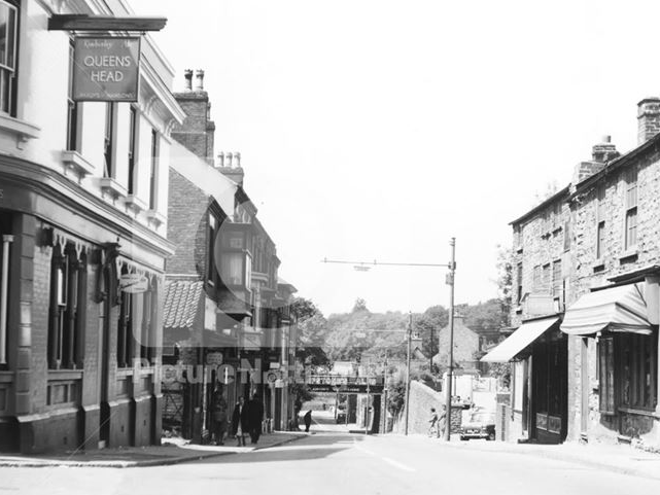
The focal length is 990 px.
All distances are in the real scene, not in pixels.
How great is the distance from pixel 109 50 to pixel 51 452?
6.69m

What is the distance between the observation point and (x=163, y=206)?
25.8 m

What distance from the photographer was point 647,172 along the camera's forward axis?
23198 mm

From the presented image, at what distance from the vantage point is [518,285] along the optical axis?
123 ft

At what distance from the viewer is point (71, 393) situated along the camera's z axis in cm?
1819

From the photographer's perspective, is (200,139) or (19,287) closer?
(19,287)

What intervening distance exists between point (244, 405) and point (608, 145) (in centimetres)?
1479

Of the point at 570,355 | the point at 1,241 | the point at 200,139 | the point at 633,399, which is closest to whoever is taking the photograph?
the point at 1,241

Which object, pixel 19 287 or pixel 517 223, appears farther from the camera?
pixel 517 223

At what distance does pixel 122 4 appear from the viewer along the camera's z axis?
65.0ft

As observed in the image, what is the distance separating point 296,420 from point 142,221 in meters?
55.9

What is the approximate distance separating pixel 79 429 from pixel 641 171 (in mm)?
14085

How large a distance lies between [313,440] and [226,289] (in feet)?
25.6

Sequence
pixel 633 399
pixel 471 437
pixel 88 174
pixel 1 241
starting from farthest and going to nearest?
pixel 471 437, pixel 633 399, pixel 88 174, pixel 1 241

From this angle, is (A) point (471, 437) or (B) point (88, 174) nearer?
(B) point (88, 174)

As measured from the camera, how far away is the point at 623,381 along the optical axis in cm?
2497

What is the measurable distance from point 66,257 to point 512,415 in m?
25.6

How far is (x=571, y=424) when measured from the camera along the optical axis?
96.1 feet

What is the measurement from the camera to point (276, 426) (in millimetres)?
62866

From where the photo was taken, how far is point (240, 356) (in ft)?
139

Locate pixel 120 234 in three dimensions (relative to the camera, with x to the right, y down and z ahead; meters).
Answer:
(-4.56, -0.29, 21.33)

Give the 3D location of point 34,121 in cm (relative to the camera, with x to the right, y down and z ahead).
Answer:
(-465, -198, 1535)

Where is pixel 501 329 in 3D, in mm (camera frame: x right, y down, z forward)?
(6748, 3246, 39353)
